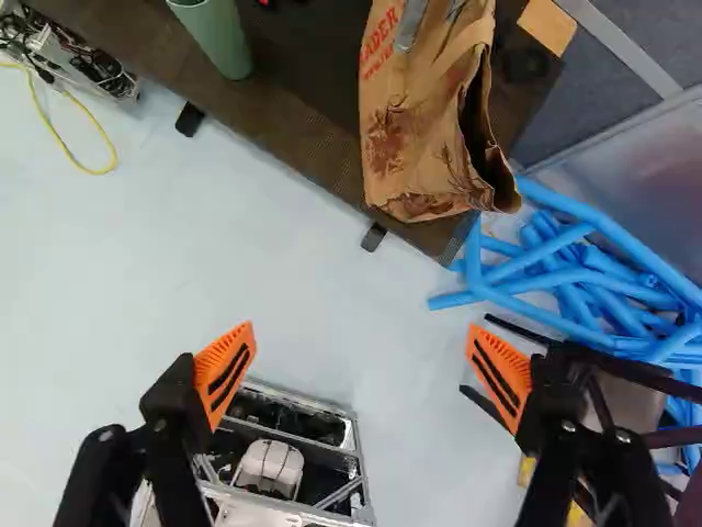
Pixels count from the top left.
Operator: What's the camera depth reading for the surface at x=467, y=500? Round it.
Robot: About 1.2 metres
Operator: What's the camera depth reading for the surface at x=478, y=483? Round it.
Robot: About 1.3 metres
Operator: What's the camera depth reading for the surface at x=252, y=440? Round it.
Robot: About 0.7 metres
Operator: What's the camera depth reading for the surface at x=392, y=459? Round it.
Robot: About 1.2 metres
